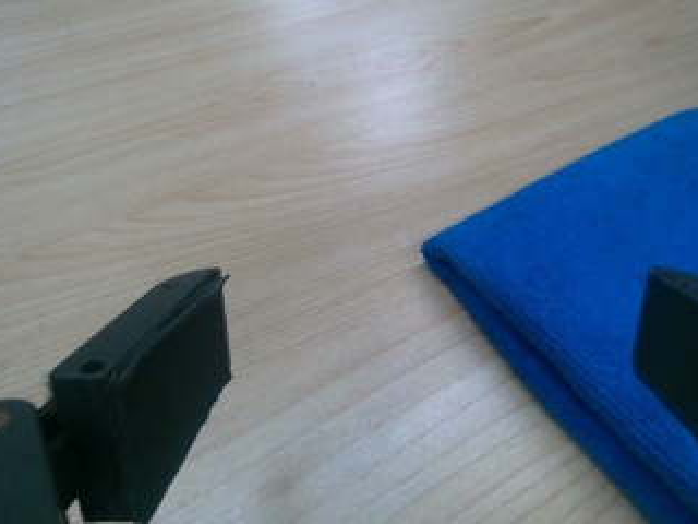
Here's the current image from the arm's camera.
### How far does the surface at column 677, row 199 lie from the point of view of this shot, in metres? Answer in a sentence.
The depth of the surface at column 677, row 199 is 0.179 meters.

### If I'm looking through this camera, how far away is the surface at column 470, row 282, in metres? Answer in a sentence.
The surface at column 470, row 282 lies at roughly 0.168 meters from the camera.

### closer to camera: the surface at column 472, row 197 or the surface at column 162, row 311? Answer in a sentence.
Looking at the surface at column 472, row 197 and the surface at column 162, row 311, what sits nearer the lens is the surface at column 162, row 311.

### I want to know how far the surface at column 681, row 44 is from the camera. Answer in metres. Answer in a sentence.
The estimated depth of the surface at column 681, row 44 from the camera is 0.287 meters.

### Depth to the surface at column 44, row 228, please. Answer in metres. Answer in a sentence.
From the viewpoint of this photo, the surface at column 44, row 228 is 0.198 meters away.

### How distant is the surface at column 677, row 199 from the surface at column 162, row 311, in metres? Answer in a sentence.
Measured point to point, the surface at column 162, row 311 and the surface at column 677, row 199 are 0.192 meters apart.

